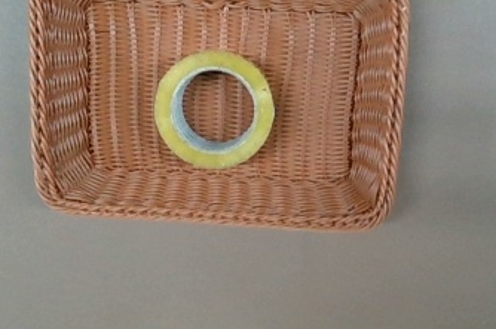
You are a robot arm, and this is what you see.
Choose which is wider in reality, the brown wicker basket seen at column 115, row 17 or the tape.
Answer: the brown wicker basket
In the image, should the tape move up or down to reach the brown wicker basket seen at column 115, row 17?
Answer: up
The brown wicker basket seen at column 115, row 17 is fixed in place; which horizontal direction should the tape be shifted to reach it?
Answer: left
